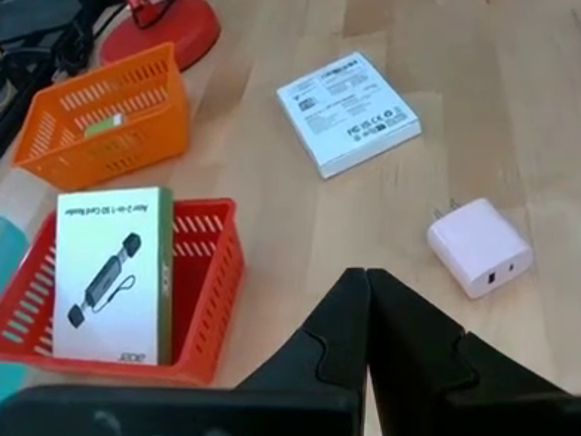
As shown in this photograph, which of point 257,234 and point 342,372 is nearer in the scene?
point 342,372

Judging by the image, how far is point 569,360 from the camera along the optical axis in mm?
245

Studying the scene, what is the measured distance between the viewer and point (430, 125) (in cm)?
37.5

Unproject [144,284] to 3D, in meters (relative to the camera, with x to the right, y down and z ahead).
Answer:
(-0.092, 0.042, 0.309)

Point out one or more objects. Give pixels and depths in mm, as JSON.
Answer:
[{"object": "pink cube", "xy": [479, 246], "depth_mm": 272}]

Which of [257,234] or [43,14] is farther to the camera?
[43,14]

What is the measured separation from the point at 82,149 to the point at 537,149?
0.365m

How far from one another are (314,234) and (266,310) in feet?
0.211

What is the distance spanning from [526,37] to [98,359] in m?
0.418

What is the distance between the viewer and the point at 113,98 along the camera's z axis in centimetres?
49.8

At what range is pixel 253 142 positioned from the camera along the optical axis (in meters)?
0.430

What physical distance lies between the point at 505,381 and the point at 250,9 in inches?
23.77

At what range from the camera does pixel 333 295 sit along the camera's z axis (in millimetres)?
88

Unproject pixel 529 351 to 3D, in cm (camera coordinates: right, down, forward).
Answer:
(12.8, 7.2, 25.4)

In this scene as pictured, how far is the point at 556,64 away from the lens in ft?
1.226

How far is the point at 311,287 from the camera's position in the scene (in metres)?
0.319

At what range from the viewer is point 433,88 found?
400mm
